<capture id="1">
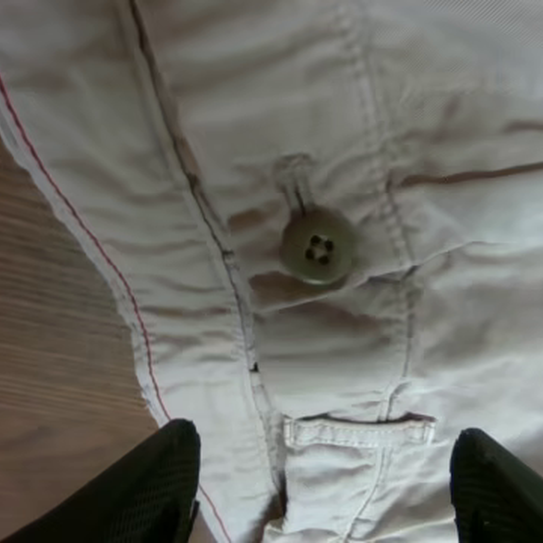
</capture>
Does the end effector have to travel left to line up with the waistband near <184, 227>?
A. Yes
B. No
A.

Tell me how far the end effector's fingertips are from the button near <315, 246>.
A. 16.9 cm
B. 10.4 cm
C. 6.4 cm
C.

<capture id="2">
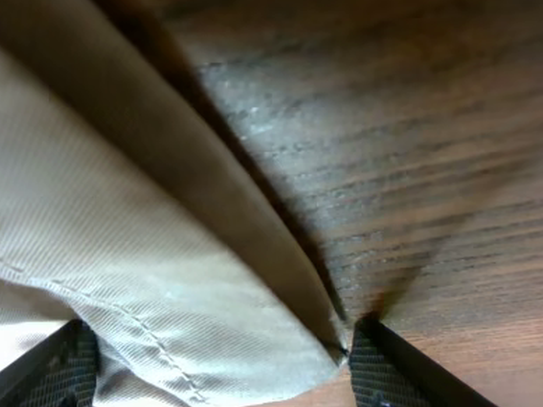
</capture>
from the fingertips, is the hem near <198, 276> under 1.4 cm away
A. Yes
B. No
B.

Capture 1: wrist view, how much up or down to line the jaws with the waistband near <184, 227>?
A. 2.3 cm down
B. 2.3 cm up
B.

